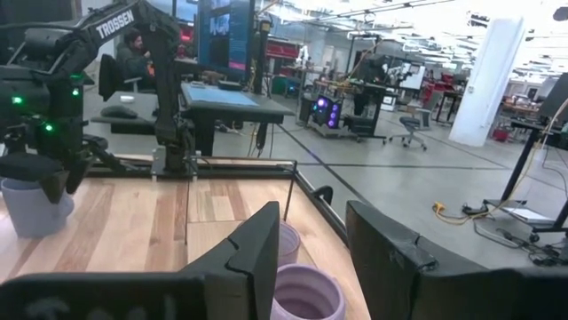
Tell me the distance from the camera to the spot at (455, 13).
5.02 meters
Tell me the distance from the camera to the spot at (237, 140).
3.65 meters
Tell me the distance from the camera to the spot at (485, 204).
2.87 meters
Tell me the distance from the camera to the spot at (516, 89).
5.02 meters
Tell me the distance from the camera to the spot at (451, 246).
2.22 meters
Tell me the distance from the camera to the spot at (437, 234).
2.37 meters
